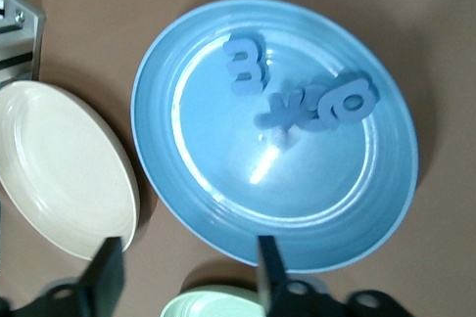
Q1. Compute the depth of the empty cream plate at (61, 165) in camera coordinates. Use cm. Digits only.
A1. 39.6

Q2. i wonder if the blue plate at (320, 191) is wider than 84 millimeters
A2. yep

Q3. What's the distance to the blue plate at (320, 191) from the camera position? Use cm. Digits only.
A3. 26.6

